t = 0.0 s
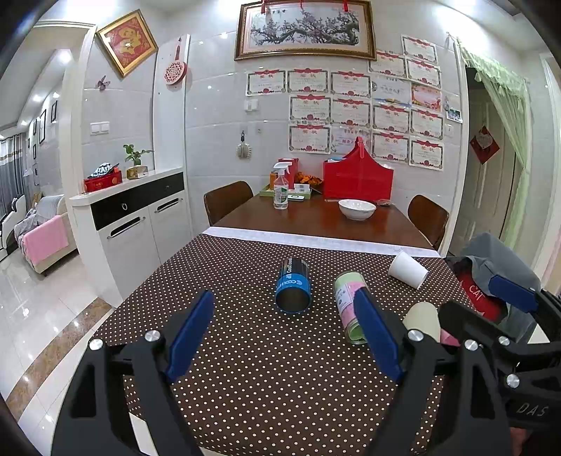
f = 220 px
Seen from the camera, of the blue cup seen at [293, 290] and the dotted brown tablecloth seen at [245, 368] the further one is the blue cup.
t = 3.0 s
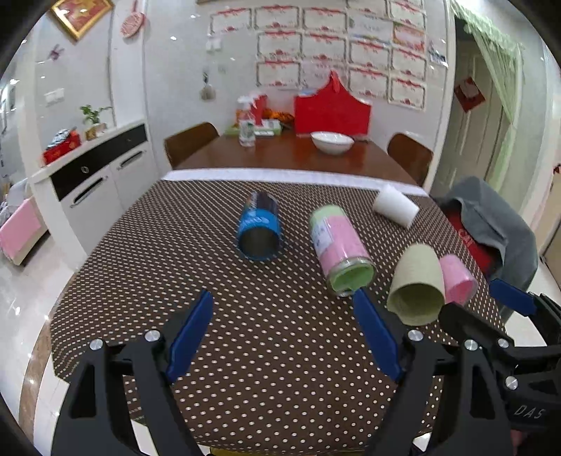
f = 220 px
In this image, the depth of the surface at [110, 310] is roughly 237 mm.
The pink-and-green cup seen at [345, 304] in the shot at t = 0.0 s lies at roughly 343 mm from the camera.
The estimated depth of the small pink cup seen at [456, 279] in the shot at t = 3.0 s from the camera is 230 mm.
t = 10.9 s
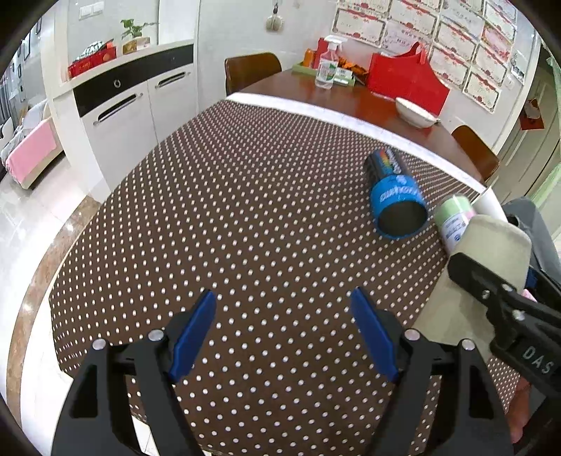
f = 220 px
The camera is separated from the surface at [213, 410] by 119 mm.
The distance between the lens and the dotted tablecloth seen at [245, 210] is 240 mm.
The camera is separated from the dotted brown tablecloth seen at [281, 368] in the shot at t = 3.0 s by 206 mm.
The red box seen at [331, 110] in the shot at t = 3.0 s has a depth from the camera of 978 mm.
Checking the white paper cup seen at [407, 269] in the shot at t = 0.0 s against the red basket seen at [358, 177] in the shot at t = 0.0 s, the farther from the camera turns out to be the red basket.
